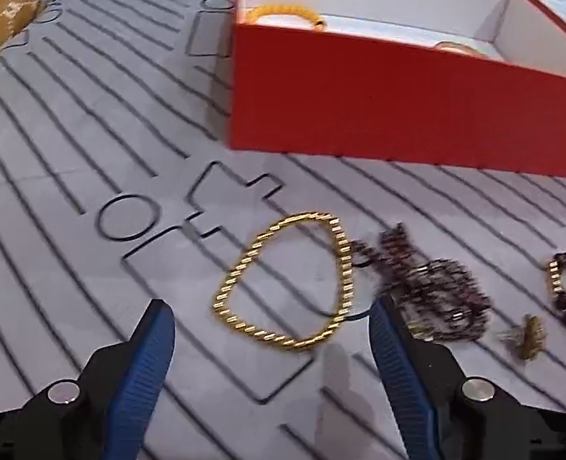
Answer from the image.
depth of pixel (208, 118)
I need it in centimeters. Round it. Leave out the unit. 22
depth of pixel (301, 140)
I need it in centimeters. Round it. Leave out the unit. 21
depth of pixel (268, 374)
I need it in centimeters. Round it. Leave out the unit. 14
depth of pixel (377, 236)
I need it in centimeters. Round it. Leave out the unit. 18
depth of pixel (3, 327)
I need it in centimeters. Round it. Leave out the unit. 13
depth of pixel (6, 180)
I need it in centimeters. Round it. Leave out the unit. 18
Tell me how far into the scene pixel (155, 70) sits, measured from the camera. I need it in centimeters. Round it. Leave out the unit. 25
